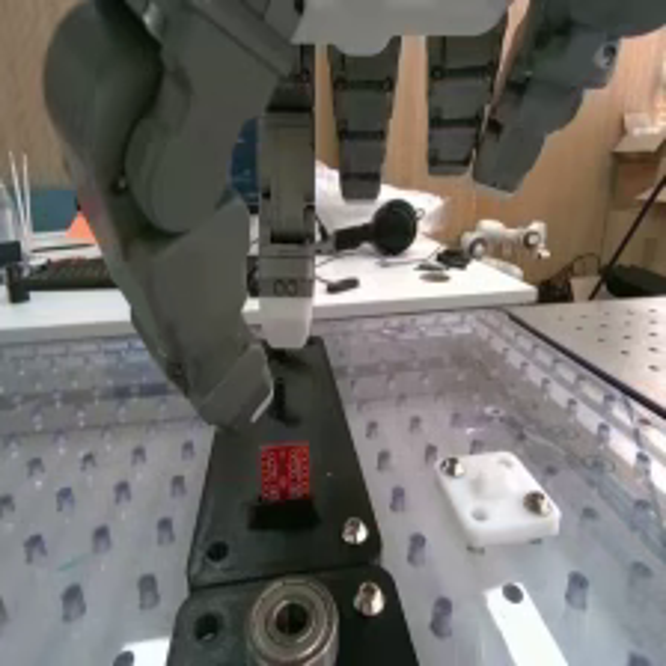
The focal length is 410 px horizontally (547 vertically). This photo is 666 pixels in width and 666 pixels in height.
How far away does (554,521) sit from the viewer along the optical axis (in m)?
0.159

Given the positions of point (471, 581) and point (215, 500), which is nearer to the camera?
point (471, 581)

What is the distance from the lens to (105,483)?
7.61 inches

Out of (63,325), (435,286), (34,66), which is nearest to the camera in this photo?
(63,325)

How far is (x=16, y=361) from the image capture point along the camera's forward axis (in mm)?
319

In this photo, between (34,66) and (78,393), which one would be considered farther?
(34,66)

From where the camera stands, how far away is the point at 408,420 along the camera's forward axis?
0.236 metres

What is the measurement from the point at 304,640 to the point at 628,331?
0.371 metres

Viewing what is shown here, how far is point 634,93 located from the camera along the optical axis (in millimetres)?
2761

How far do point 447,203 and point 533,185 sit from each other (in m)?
1.979

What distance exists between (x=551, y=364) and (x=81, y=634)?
295mm

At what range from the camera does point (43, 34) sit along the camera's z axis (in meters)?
2.224

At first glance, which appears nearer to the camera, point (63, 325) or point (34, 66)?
point (63, 325)

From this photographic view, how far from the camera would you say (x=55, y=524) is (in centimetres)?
17.1

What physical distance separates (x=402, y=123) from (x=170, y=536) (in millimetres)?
2537

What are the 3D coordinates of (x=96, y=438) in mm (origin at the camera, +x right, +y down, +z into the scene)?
(-134, 45, 225)

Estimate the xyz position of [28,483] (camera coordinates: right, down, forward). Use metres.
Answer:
(-0.148, 0.055, 0.194)

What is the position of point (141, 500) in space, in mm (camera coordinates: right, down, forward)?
(-89, 58, 183)

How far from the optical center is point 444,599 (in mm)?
139

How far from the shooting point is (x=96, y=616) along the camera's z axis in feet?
0.445

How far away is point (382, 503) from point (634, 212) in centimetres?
331.1

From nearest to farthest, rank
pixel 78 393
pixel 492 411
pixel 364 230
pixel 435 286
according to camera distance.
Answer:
pixel 492 411 < pixel 78 393 < pixel 435 286 < pixel 364 230

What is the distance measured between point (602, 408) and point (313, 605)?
21.4cm
